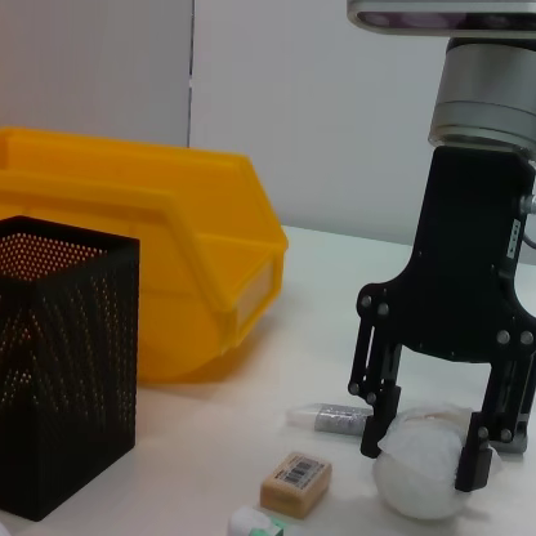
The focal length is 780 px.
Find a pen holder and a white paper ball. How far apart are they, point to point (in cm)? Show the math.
Pen holder: at (34, 369), depth ≈ 32.0 cm
White paper ball: at (424, 487), depth ≈ 34.5 cm
Gap in the image plane ≈ 17.0 cm
Depth gap = 34.5 - 32.0 = 2.5 cm
Total distance = √(gap in the image plane² + depth gap²) = √(17.0² + 2.5²) = 17.2 cm
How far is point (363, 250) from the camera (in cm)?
78.3
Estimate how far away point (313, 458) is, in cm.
38.4
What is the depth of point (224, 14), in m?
0.837
